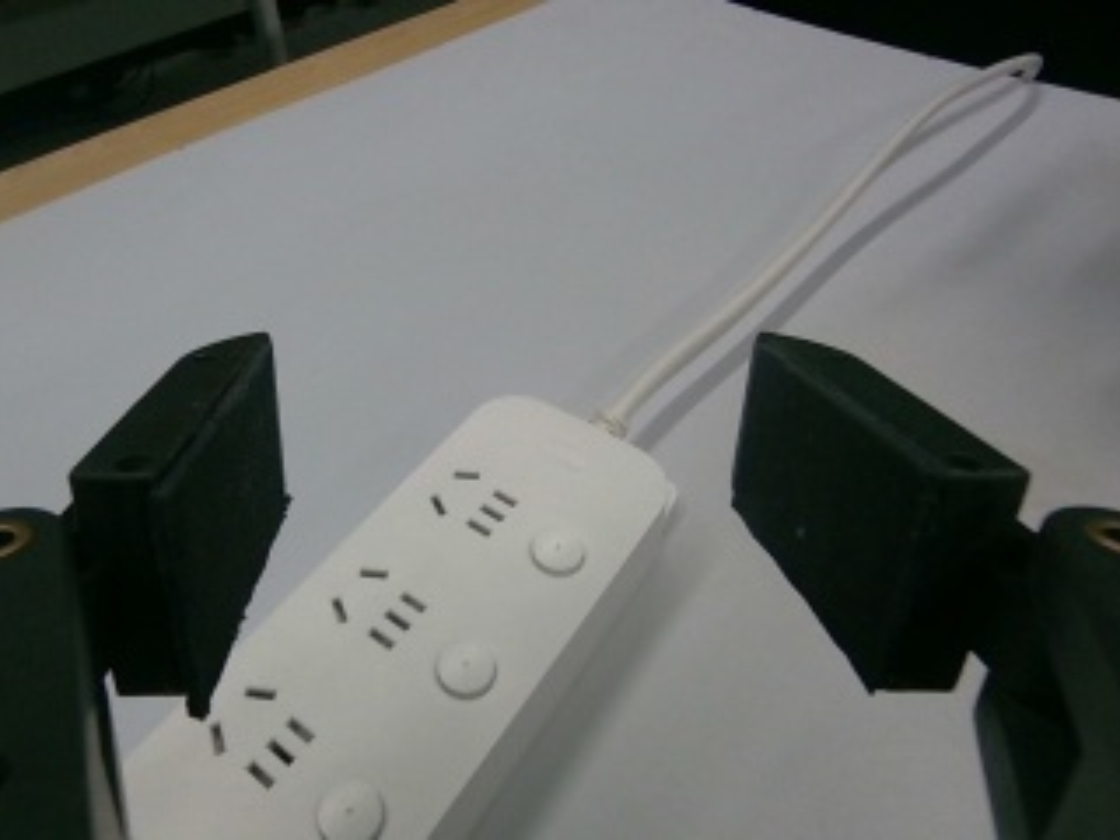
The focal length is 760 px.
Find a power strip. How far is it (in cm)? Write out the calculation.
Location: (400, 677)
Opposite edges: (315, 572), (512, 761)
Apparent size = √((512 − 315)² + (761 − 572)²) = 273 px
Actual size ≈ 7.0 cm
Depth = focal length × actual size / apparent size = 760 × 7.0 / 273 = 19.5 cm
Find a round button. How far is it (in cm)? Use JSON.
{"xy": [341, 799], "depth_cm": 16.6}
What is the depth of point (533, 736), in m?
0.198
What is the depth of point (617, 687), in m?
0.212
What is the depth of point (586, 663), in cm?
21.2
